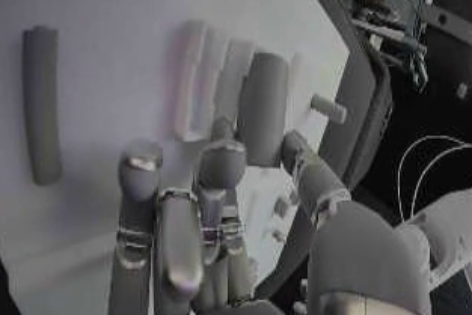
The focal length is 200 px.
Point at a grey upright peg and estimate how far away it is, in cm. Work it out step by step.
Pixel: (260, 106)
Opposite edges: (238, 106), (285, 111)
Apparent size = √((285 − 238)² + (111 − 106)²) = 47 px
Real size ≈ 3.1 cm
Distance from the camera = focal length × real size / apparent size = 200 × 3.1 / 47 = 13.2 cm
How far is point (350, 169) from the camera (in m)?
0.96
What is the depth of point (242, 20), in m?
0.12
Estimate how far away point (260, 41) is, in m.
0.13
